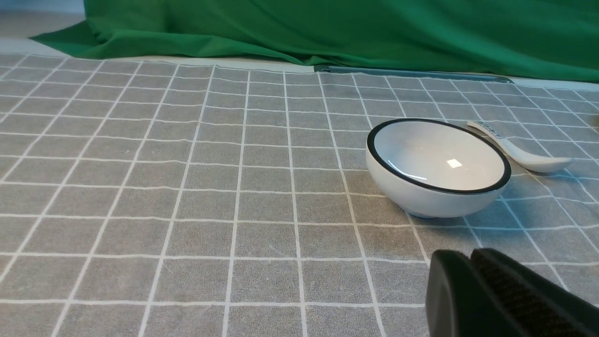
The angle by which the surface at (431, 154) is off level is 33 degrees.
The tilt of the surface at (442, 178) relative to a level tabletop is 15 degrees.
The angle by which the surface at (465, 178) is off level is 36 degrees.
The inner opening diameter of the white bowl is 10.5 centimetres.
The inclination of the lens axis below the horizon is 34 degrees.
